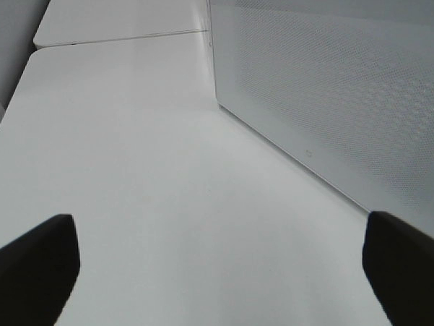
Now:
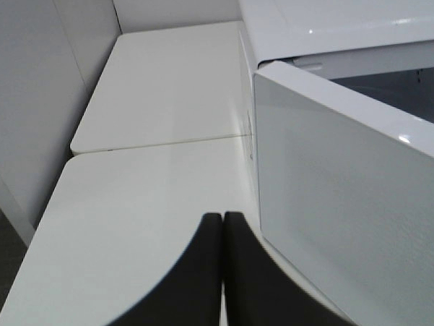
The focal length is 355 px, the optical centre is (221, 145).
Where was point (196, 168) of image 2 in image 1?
[158, 58]
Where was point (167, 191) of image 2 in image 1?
[130, 76]
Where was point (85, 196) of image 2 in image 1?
[51, 82]
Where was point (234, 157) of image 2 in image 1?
[194, 48]
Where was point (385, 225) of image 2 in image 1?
[308, 47]
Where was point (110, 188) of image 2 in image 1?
[76, 75]
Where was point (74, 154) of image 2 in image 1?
[38, 48]
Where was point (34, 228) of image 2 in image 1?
[4, 109]
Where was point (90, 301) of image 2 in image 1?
[62, 160]
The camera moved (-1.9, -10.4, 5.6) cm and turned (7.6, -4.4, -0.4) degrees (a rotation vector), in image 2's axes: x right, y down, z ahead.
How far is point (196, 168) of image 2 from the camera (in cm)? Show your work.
Match in image 1: (158, 58)
Lens distortion: small
Corrected for the turn = (158, 58) rotated by (-7.6, 4.4, 0.4) degrees = (187, 107)
Disparity in y = 107 - 168 = -61 px
Pixels from centre = 107 - 145 = -38 px
Depth = (focal length * move down - pixels from centre * move ahead) / disparity = (355 * (-10.4) - (-38) * 5.6) / (-61) = (-3692 - (-212.8)) / (-61) = -3479.2 / (-61) = 57.0 cm
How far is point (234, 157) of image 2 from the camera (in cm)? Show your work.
Match in image 1: (194, 48)
Lens distortion: small
Corrected for the turn = (194, 48) rotated by (-7.6, 4.4, 0.4) degrees = (222, 97)
Disparity in y = 97 - 157 = -60 px
Pixels from centre = 97 - 145 = -48 px
Depth = (focal length * move down - pixels from centre * move ahead) / disparity = (355 * (-10.4) - (-48) * 5.6) / (-60) = (-3692 - (-268.8)) / (-60) = -3423.2 / (-60) = 57.1 cm
